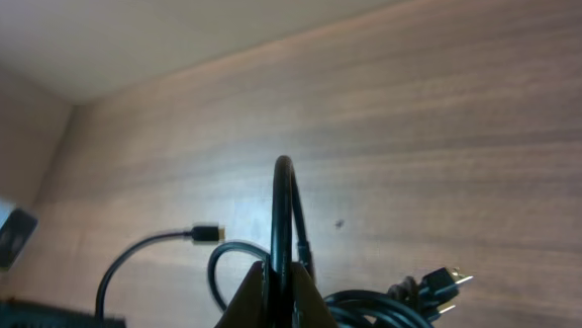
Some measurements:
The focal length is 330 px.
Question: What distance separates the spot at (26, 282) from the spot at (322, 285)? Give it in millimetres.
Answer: 652 mm.

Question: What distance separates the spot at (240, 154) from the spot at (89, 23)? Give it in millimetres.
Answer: 384 mm.

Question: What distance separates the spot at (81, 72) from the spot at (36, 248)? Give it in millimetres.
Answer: 398 mm.

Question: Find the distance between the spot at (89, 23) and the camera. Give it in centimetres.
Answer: 57.3 cm.

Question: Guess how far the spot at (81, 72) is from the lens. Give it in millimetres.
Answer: 723 mm.

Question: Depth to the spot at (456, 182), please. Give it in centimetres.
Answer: 34.0 cm.

